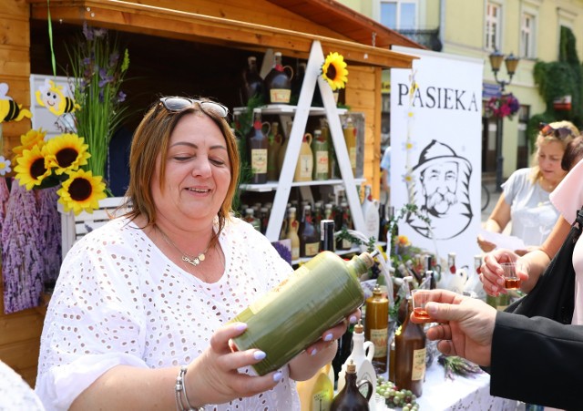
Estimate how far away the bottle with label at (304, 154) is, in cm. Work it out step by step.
Edge pixels: (306, 133), (303, 182)
Actual span ≈ 33.3 cm
Span in the image = sqrt((306 - 303)^2 + (182 - 133)^2) = 49 px
Focal length ≈ 540 px
Distance = focal length * actual span / span in the image = 540 * 33.3 / 49 = 367.0 cm
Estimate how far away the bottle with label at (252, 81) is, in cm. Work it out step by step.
Edge pixels: (252, 55), (252, 106)
Actual span ≈ 34.2 cm
Span in the image = 106 - 55 = 51 px
Distance = focal length * actual span / span in the image = 540 * 34.2 / 51 = 362.1 cm
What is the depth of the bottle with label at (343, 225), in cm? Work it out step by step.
Edge pixels: (342, 201), (344, 249)
Actual span ≈ 35.9 cm
Span in the image = sqrt((344 - 342)^2 + (249 - 201)^2) = 48 px
Distance = focal length * actual span / span in the image = 540 * 35.9 / 48 = 403.9 cm
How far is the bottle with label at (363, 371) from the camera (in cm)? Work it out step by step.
Edge pixels: (359, 321), (376, 410)
Actual span ≈ 33.7 cm
Span in the image = sqrt((376 - 359)^2 + (410 - 321)^2) = 91 px
Distance = focal length * actual span / span in the image = 540 * 33.7 / 91 = 200.0 cm
